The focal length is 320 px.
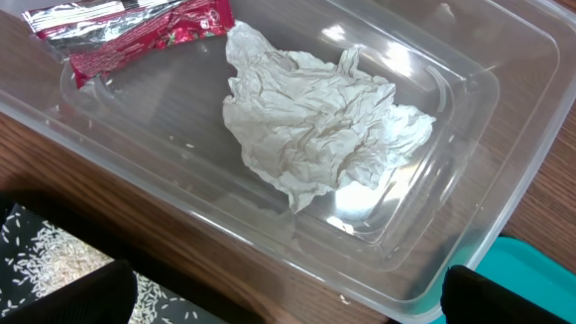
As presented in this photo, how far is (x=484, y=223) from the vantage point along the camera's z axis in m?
0.175

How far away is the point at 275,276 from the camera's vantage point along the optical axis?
28.4 cm

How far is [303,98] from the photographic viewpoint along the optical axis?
239 millimetres

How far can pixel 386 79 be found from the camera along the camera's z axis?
267 mm

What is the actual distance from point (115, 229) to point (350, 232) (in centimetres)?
20.7

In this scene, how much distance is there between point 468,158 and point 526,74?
0.284ft

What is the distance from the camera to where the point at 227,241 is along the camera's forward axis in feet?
0.928

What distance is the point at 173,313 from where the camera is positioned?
0.283 m

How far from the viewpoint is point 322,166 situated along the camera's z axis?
234mm

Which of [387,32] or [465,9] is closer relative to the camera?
[465,9]

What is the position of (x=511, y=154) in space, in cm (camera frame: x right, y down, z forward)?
(12.6, -0.4, 17.9)

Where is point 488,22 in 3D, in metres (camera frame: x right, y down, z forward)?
(0.123, -0.086, 0.196)

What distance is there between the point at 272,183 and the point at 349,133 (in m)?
0.074

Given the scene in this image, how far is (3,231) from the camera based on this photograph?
0.925 feet

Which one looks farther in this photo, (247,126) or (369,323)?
(369,323)

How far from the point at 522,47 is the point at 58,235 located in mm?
380

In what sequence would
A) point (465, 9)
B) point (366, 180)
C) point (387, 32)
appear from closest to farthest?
point (465, 9)
point (366, 180)
point (387, 32)
